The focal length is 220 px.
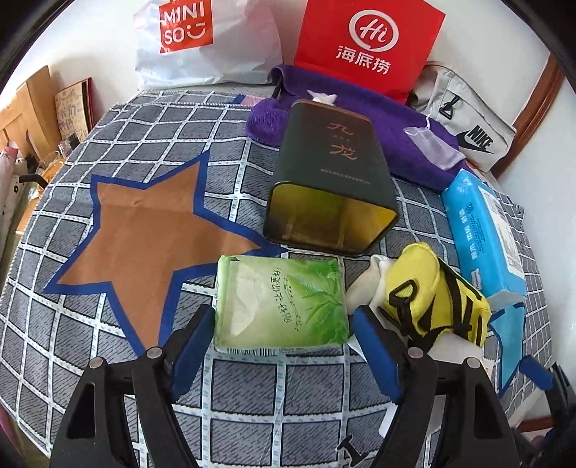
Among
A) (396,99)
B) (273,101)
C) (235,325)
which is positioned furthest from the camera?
(396,99)

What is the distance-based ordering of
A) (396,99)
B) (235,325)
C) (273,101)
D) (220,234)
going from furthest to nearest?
(396,99) > (273,101) > (220,234) > (235,325)

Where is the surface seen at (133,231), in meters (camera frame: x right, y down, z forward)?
(-0.118, -0.004, 0.140)

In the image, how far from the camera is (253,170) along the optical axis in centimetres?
19.1

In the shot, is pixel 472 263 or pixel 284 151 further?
pixel 472 263

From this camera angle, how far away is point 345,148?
13.9cm

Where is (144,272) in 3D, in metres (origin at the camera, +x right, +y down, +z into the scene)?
(-0.098, 0.025, 0.127)

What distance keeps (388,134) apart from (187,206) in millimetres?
303

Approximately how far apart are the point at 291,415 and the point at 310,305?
0.072m

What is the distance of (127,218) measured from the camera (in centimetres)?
14.4

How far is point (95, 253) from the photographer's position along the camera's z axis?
0.123 meters

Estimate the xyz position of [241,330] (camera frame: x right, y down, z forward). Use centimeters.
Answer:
(-2.3, 4.8, 10.1)

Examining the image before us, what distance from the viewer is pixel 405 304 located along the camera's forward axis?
107 mm

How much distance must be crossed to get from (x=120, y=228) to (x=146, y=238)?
0.029 metres

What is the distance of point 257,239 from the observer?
159 mm

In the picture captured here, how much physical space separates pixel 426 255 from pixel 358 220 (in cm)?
5.2

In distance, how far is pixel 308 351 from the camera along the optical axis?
0.403 ft

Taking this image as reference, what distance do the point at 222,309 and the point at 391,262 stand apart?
120 mm

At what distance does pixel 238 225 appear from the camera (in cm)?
16.2

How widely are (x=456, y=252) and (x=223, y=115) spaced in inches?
12.76

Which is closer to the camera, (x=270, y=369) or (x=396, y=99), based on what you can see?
(x=270, y=369)

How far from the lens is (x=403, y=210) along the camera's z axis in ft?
0.701

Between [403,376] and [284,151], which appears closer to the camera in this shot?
[403,376]
